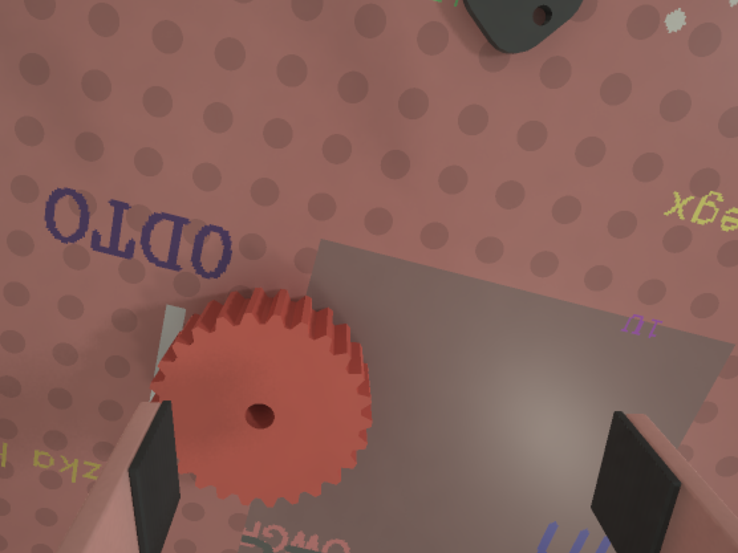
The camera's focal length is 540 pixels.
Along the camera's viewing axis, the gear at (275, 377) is 13 cm out.
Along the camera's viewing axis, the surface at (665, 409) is 15 cm out.
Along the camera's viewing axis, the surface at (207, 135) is 12 cm out.
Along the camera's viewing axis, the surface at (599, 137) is 13 cm out.
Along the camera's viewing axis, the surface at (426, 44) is 12 cm out.
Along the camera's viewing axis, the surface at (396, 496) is 16 cm out.
